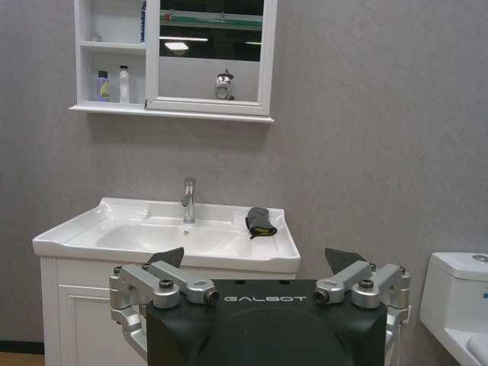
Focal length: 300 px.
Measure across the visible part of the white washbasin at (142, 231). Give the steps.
True span ≈ 76.6 cm
Edges: (58, 226), (293, 241)
Apparent span = √((293 - 58)² + (241 - 226)²) = 235 px
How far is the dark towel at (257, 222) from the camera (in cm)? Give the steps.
True span ≈ 8.9 cm
Edges: (247, 227), (268, 219)
Apparent span = √((268 - 247)² + (227 - 219)²) = 22 px
Depth = focal length · true span / apparent span = 300 · 8.9 / 22 = 121.4 cm
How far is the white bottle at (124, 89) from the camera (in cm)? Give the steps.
True span ≈ 13.9 cm
Edges: (124, 65), (124, 103)
Apparent span = 103 - 65 = 38 px
Depth = focal length · true span / apparent span = 300 · 13.9 / 38 = 109.7 cm
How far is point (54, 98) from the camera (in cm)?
120.5
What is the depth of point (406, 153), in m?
1.19
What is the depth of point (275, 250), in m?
0.98
